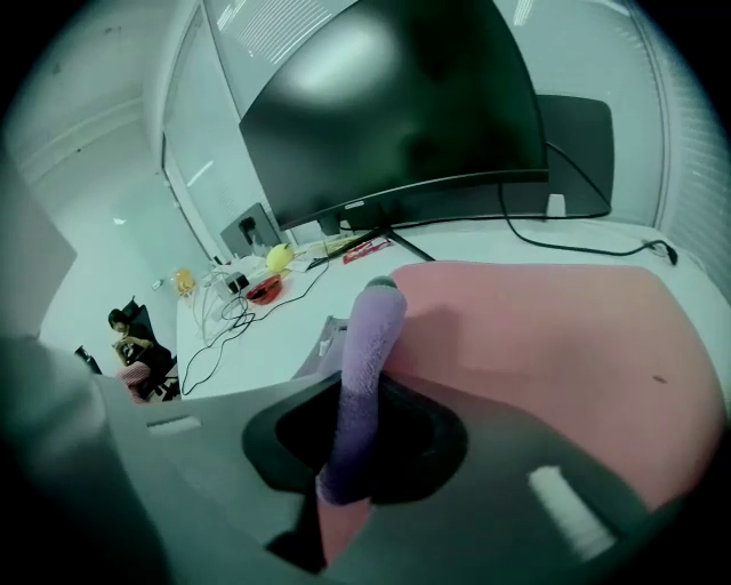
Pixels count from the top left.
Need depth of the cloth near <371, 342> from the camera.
94 mm

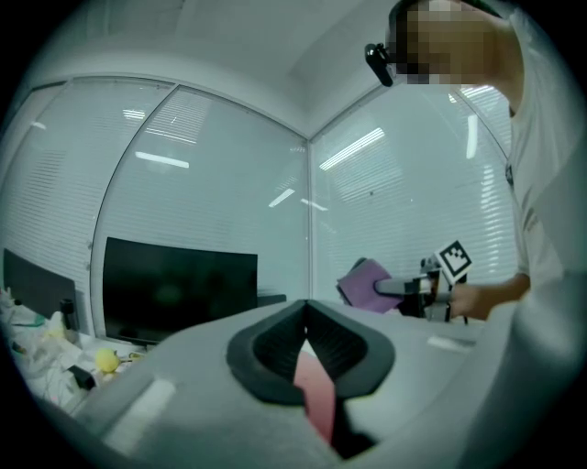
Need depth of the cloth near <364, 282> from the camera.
261 mm

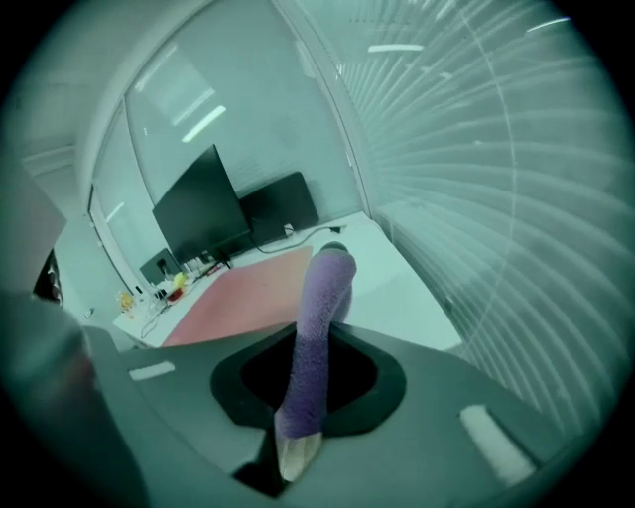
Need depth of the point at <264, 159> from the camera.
625 mm

